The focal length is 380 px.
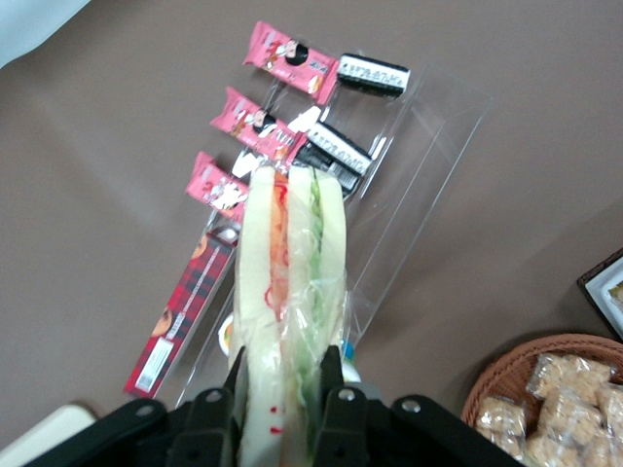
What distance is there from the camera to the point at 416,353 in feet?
1.87

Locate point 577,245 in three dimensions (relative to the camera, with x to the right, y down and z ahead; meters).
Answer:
(0.379, 0.017, 0.538)

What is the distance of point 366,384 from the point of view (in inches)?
4.89

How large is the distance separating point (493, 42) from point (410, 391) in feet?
1.71

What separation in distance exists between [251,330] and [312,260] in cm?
4.1

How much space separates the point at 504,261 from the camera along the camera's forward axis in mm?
546

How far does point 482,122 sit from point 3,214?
0.72 metres

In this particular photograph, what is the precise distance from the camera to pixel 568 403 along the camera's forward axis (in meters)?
0.50

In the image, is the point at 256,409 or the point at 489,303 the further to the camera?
the point at 489,303

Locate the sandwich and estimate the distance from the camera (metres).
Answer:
[292,252], 0.164 metres

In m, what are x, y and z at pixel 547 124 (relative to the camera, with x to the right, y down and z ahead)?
(0.323, -0.154, 0.519)

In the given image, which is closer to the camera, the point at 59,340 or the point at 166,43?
the point at 166,43

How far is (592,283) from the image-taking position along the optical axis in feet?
1.70

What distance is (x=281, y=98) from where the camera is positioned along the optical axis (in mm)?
529

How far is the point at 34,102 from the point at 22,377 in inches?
17.10

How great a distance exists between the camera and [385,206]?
0.54 m

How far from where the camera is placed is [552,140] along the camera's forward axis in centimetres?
52.1

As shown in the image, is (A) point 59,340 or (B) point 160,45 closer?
(B) point 160,45
